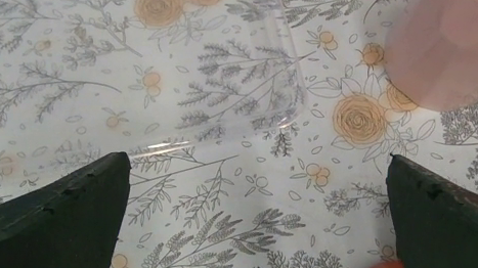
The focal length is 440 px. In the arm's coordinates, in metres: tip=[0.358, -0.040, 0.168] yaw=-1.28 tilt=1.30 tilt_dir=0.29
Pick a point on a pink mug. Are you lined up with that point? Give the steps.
Pink mug: pixel (471, 23)
Where the gripper would land if lowered vertically: (255, 232)
Gap right in the picture ~ 0.119 m
Gap up in the picture ~ 0.098 m
Picture right, in the arm's axes = (cos(yaw), sin(yaw)) = (cos(-1.28), sin(-1.28)) = (0.287, -0.958)
Picture up, in the arm's axes = (-sin(yaw), cos(yaw)) = (0.958, 0.287)
Move = gap right * picture right + gap up * picture up = 0.119 * (0.287, -0.958) + 0.098 * (0.958, 0.287) = (0.128, -0.086) m
Target = tip + move = (0.358, -0.040) + (0.128, -0.086) = (0.486, -0.126) m
Length of the move = sqrt(0.128**2 + (-0.086)**2) = 0.154 m
Lined up (within 0.02 m)? 0.154 >= 0.02, so no
